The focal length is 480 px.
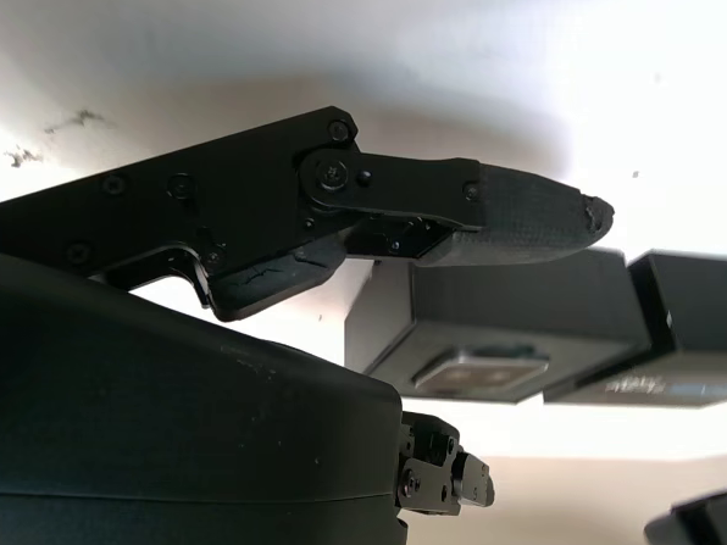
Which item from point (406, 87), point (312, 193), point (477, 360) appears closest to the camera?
point (312, 193)

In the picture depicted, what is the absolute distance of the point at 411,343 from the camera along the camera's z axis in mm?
157

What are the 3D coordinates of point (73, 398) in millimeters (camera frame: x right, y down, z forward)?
(-31, 13, 51)

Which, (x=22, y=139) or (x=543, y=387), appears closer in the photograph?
(x=22, y=139)

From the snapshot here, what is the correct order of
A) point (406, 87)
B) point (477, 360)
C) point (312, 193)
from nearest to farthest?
point (312, 193), point (406, 87), point (477, 360)

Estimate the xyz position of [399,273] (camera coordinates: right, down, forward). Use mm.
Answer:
(12, 0, 155)

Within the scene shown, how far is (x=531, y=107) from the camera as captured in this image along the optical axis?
0.119 meters

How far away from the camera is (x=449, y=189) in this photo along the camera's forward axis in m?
0.091

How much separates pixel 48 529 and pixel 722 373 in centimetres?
21.6

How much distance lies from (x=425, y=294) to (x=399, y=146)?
4.5 cm

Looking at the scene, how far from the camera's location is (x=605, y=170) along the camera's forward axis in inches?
5.49

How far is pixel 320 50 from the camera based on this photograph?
10.4 centimetres

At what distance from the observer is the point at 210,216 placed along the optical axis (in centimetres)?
7.7

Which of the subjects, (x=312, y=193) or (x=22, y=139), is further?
(x=22, y=139)

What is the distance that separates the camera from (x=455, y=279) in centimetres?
15.2

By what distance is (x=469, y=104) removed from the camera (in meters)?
0.118

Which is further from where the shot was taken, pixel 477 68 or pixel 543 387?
pixel 543 387

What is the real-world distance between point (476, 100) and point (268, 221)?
0.216ft

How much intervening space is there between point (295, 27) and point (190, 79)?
2.9 cm

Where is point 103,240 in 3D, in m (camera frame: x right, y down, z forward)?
(-0.039, -0.005, 0.071)

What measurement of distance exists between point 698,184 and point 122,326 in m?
0.161

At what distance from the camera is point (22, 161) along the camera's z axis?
0.135 m

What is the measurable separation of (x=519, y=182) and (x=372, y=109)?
0.043 meters
